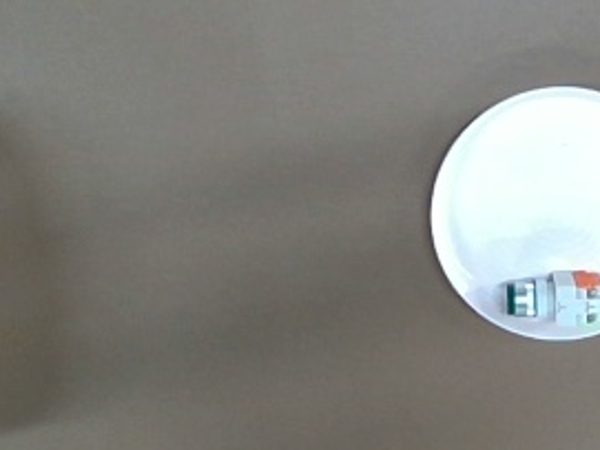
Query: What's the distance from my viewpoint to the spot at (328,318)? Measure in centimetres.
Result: 66.2 centimetres
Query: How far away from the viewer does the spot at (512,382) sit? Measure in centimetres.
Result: 64.7 centimetres
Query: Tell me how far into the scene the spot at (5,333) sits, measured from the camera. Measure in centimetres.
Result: 71.2 centimetres
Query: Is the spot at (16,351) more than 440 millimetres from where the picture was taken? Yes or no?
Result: yes
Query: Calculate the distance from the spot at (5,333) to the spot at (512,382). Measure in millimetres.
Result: 391 millimetres
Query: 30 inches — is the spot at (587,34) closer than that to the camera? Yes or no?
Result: yes
